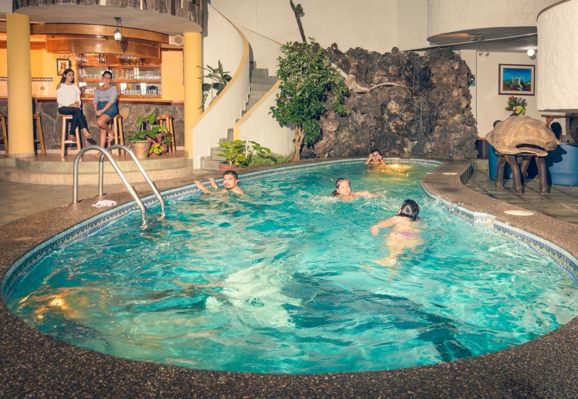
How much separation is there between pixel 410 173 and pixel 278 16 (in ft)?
26.1

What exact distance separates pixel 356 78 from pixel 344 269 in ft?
42.2

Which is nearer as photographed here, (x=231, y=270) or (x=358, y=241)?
(x=231, y=270)

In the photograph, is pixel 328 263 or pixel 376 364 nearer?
pixel 376 364

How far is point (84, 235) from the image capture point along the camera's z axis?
6691mm

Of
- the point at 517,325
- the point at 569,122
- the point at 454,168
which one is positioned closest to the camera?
the point at 517,325

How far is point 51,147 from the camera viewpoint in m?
13.4

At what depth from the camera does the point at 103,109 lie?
39.4 feet

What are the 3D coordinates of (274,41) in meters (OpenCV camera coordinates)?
(-0.48, -5.34, 17.67)

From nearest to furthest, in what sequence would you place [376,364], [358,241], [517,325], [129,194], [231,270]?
[376,364], [517,325], [231,270], [358,241], [129,194]

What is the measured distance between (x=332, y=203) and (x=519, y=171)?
3367 millimetres

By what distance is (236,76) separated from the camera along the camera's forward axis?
46.0 feet

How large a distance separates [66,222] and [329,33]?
1396cm

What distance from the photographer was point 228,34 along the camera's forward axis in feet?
48.6

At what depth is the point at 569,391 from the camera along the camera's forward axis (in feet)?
8.45

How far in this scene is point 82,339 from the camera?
157 inches

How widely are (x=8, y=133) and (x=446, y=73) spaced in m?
12.9

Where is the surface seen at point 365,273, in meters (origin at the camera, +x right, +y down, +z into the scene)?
(0.84, 0.81, 5.76)

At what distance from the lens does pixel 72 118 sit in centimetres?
1204

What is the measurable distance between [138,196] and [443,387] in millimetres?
6302

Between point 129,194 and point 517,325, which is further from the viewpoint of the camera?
point 129,194

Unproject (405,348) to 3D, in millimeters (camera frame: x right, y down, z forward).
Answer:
(883, 1124, 3957)

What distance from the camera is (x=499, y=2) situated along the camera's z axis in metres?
13.6
